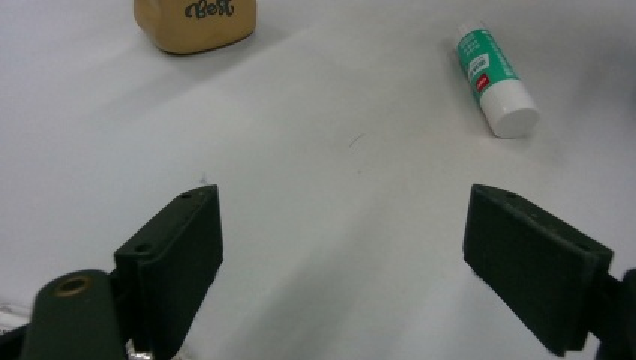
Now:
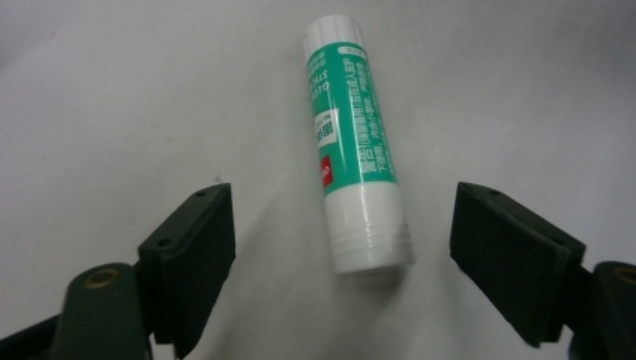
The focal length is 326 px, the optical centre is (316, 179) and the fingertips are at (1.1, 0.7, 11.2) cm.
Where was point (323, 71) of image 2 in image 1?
[474, 40]
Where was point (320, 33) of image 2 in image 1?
[467, 26]
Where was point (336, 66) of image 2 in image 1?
[482, 38]
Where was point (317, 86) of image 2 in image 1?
[470, 48]
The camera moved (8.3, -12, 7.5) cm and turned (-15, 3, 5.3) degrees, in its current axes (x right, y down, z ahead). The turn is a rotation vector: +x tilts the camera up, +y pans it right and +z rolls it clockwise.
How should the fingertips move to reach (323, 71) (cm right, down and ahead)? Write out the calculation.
Match in image 1: (474, 40)
Lens distortion: small
With the camera's turn undone = (474, 40) rotated by (15, -3, -5.3) degrees = (459, -88)
Shift in y = -88 - 71 = -159 px
Pixels from centre = -88 - 179 = -267 px
Depth = (focal length * move down - pixels from centre * move ahead) / shift = (326 * (-12) - (-267) * 7.5) / (-159) = (-3912 - (-2002.5)) / (-159) = -1909.5 / (-159) = 12.0 cm
Right of the camera = (x - centre x) * depth / focal length = (323 - 316) * 12.0 / 326 = 0.3 cm
Down from the camera = (y - centre y) * depth / focal length = (71 - 179) * 12.0 / 326 = -4.0 cm
Offset = (right, down, depth) - fingertips = (0.3, -4.0, 12.0) - (1.1, 0.7, 11.2) = (-0.8, -4.7, 0.8) cm
Is that point where the fingertips would close? no
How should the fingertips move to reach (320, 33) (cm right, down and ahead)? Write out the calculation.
Match in image 1: (467, 26)
Lens distortion: small
With the camera's turn undone = (467, 26) rotated by (15, -3, -5.3) degrees = (451, -106)
Shift in y = -106 - 33 = -139 px
Pixels from centre = -106 - 179 = -285 px
Depth = (focal length * move down - pixels from centre * move ahead) / shift = (326 * (-12) - (-285) * 7.5) / (-139) = (-3912 - (-2137.5)) / (-139) = -1774.5 / (-139) = 12.8 cm
Right of the camera = (x - centre x) * depth / focal length = (320 - 316) * 12.8 / 326 = 0.2 cm
Down from the camera = (y - centre y) * depth / focal length = (33 - 179) * 12.8 / 326 = -5.7 cm
Offset = (right, down, depth) - fingertips = (0.2, -5.7, 12.8) - (1.1, 0.7, 11.2) = (-0.9, -6.4, 1.6) cm
Is that point where the fingertips would close? no
